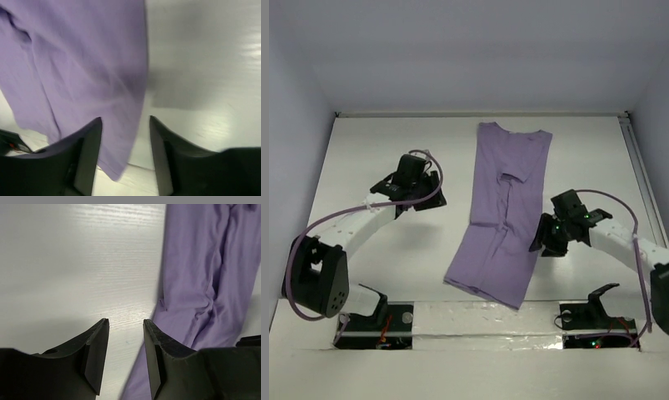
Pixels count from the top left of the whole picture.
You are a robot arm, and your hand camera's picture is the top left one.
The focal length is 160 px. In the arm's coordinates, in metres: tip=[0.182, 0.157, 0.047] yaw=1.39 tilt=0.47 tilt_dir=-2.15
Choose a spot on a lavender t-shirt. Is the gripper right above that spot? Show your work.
Lavender t-shirt: at (81, 61)
Spot straight below the gripper: (133, 106)
Offset right in the image ≈ -0.050 m
Offset up in the image ≈ 0.043 m
Image right, in the arm's axes = (cos(yaw), sin(yaw)) = (cos(1.39), sin(1.39)) = (0.180, 0.984)
Image up, in the arm's axes = (-sin(yaw), cos(yaw)) = (-0.984, 0.180)
Move = offset right × image right + offset up × image up = -0.050 × (0.180, 0.984) + 0.043 × (-0.984, 0.180) = (-0.051, -0.041) m
Goal = tip + move = (0.182, 0.157) + (-0.051, -0.041) = (0.131, 0.116) m
Length of the move = √((-0.051)² + (-0.041)²) = 0.065 m
Lined up (within 0.02 m)? 0.065 ≥ 0.02, so no
